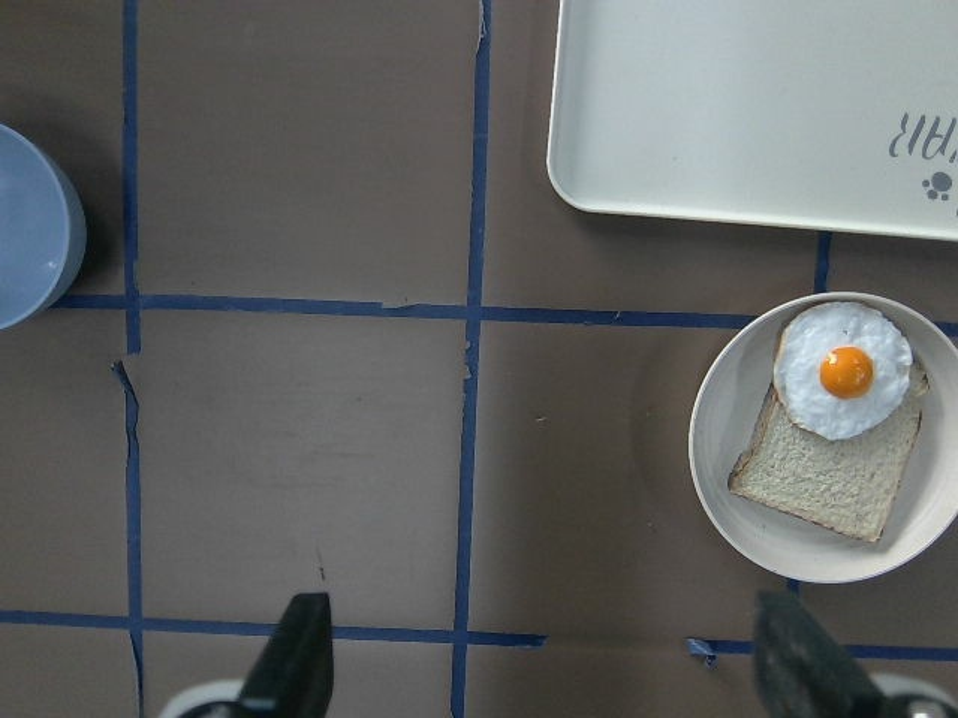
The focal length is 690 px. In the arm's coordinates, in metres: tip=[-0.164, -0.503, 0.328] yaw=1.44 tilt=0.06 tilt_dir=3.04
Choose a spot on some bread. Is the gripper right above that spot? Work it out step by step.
Bread: at (836, 485)
Spot straight below the gripper: (505, 417)
Gap right in the picture ~ 0.224 m
Gap up in the picture ~ -0.049 m
Picture right, in the arm's axes = (cos(yaw), sin(yaw)) = (cos(1.44), sin(1.44)) = (0.130, 0.991)
Picture up, in the arm's axes = (-sin(yaw), cos(yaw)) = (-0.991, 0.130)
Move = gap right * picture right + gap up * picture up = 0.224 * (0.130, 0.991) + (-0.049) * (-0.991, 0.130) = (0.078, 0.216) m
New position = tip + move = (-0.164, -0.503) + (0.078, 0.216) = (-0.086, -0.287) m
Distance to move = sqrt(0.078**2 + 0.216**2) = 0.230 m
Lined up (within 0.02 m)? 0.230 >= 0.02, so no
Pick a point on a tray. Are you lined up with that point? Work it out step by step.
Tray: at (780, 112)
Spot straight below the gripper: (505, 417)
Gap right in the picture ~ 0.191 m
Gap up in the picture ~ 0.206 m
Picture right, in the arm's axes = (cos(yaw), sin(yaw)) = (cos(1.44), sin(1.44)) = (0.130, 0.991)
Picture up, in the arm's axes = (-sin(yaw), cos(yaw)) = (-0.991, 0.130)
Move = gap right * picture right + gap up * picture up = 0.191 * (0.130, 0.991) + 0.206 * (-0.991, 0.130) = (-0.179, 0.216) m
New position = tip + move = (-0.164, -0.503) + (-0.179, 0.216) = (-0.343, -0.287) m
Distance to move = sqrt((-0.179)**2 + 0.216**2) = 0.281 m
Lined up (within 0.02 m)? 0.281 >= 0.02, so no
